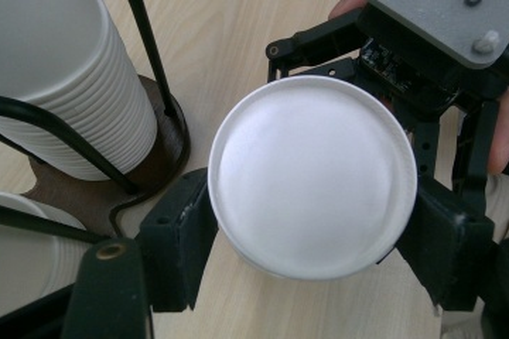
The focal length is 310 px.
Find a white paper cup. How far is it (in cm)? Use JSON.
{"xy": [313, 168], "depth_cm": 8.2}
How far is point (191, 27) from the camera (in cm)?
27.4
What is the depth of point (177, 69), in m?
0.258
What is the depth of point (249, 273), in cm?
21.3
